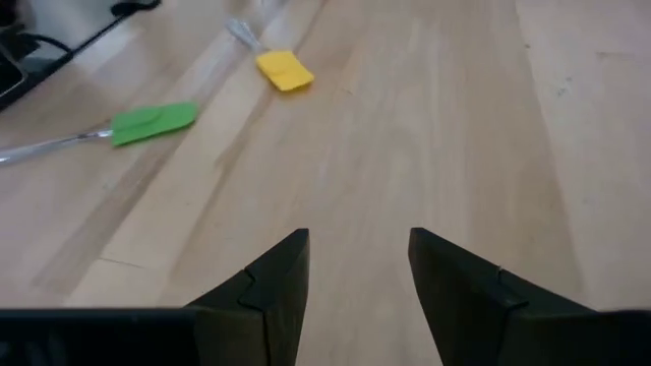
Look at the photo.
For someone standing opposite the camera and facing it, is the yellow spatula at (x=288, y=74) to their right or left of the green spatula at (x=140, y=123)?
Left
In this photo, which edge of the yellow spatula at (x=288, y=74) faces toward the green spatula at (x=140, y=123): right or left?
Left
